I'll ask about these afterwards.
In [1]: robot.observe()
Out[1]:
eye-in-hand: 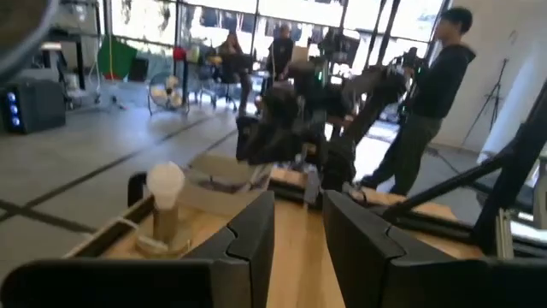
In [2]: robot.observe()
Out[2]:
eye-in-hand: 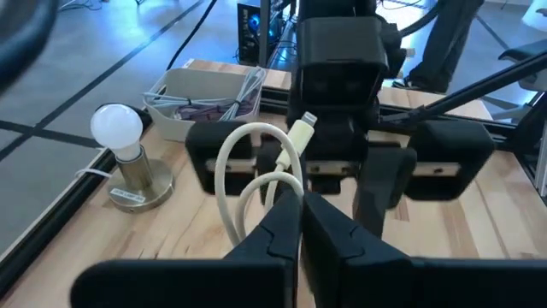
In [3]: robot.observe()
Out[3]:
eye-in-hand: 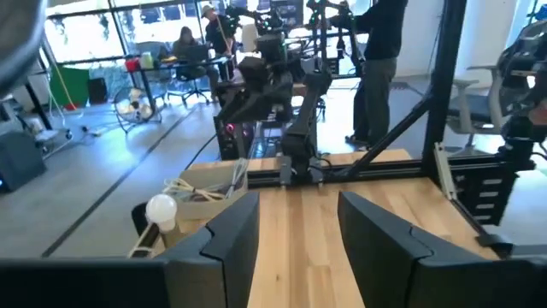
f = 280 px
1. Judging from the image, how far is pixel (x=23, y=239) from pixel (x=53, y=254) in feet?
roughly 1.4 feet
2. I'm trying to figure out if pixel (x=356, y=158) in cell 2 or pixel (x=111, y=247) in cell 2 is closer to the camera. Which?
Pixel (x=356, y=158) in cell 2 is in front.
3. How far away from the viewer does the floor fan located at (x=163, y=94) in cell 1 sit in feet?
I'd say 14.0 feet.
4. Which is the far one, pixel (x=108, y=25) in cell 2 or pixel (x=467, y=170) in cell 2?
Pixel (x=108, y=25) in cell 2.
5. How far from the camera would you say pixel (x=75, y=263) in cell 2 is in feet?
Roughly 1.2 feet.
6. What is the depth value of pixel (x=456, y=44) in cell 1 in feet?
Around 6.3 feet.
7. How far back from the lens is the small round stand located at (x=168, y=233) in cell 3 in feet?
I'd say 1.9 feet.
